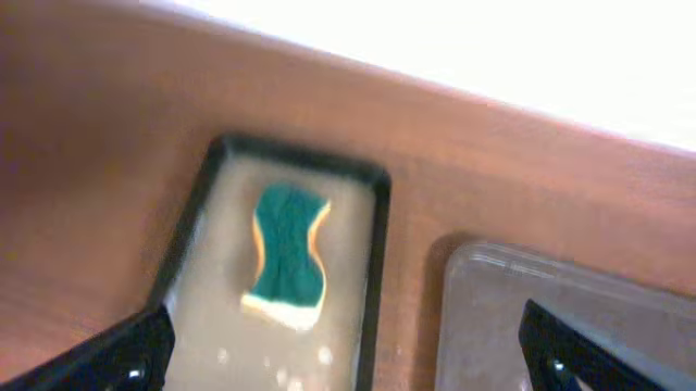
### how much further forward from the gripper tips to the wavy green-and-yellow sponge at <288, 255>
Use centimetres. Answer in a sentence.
Counting only the direction the gripper points, the wavy green-and-yellow sponge at <288, 255> is ahead of the jaw tips by 19.3 centimetres.

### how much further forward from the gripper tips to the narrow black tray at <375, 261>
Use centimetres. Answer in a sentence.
Counting only the direction the gripper points, the narrow black tray at <375, 261> is ahead of the jaw tips by 21.9 centimetres.

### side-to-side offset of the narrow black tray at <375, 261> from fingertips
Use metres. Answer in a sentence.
Lining my fingers up with the narrow black tray at <375, 261> takes a sideways move of 0.027 metres to the right.

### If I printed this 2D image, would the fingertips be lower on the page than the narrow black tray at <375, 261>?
Yes.

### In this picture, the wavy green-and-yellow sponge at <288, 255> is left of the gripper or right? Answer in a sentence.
The lateral correction needed for the wavy green-and-yellow sponge at <288, 255> is to the left.

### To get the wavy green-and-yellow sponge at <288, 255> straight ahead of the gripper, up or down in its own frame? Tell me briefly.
Shift down.

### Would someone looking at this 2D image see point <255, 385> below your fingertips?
Yes.

